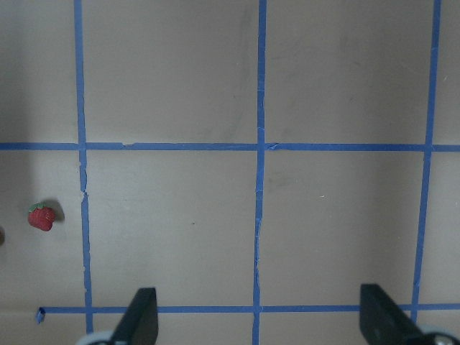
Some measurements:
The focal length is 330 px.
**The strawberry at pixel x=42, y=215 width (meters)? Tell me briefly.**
For the strawberry at pixel x=42, y=215, the width is 0.032 m.

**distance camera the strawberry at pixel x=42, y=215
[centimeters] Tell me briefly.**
The camera is separated from the strawberry at pixel x=42, y=215 by 43.3 cm.

